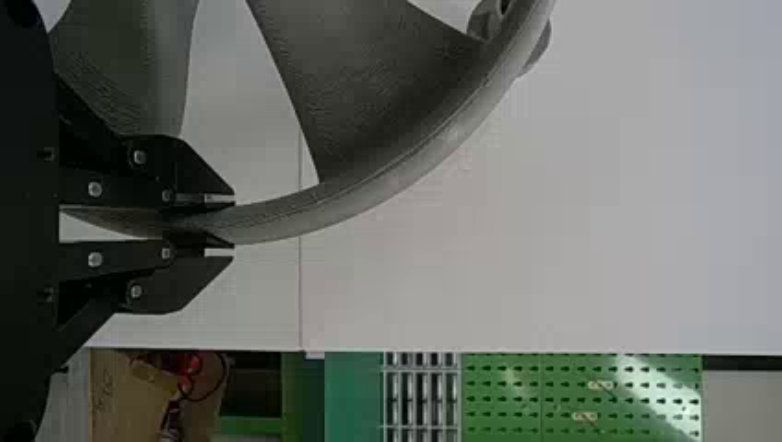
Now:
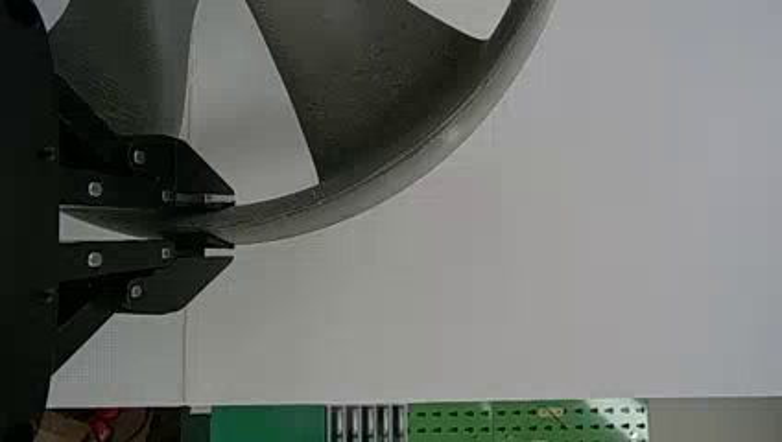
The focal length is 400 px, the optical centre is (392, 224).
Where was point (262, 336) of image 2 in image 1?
[373, 287]
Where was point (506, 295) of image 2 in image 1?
[609, 251]
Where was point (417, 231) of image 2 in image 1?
[522, 188]
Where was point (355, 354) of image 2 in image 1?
[461, 306]
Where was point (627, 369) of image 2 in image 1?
[731, 326]
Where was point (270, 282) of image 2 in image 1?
[380, 237]
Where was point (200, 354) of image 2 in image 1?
[315, 303]
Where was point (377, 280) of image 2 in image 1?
[482, 236]
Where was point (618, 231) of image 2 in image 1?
[726, 189]
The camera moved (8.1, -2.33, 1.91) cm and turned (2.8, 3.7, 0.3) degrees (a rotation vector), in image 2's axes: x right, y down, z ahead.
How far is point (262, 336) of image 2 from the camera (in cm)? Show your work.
In image 1: (373, 287)
Lens distortion: small
Without the rotation = (373, 287) rotated by (-2.8, -3.7, -0.3) degrees = (347, 308)
Parallax in x = 347 - 262 = 85 px
Pixels from centre = 347 - 392 = -45 px
Depth = (focal length * move right - pixels from centre * move ahead) / parallax = (400 * 8.1 - (-45) * 1.91) / 85 = (3240 - (-85.95)) / 85 = 3325.95 / 85 = 39.1 cm
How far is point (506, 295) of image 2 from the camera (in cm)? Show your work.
In image 1: (609, 251)
Lens distortion: small
Without the rotation = (609, 251) rotated by (-2.8, -3.7, -0.3) degrees = (578, 269)
Parallax in x = 578 - 506 = 72 px
Pixels from centre = 578 - 392 = 186 px
Depth = (focal length * move right - pixels from centre * move ahead) / parallax = (400 * 8.1 - 186 * 1.91) / 72 = (3240 - 355.26) / 72 = 2884.74 / 72 = 40.1 cm
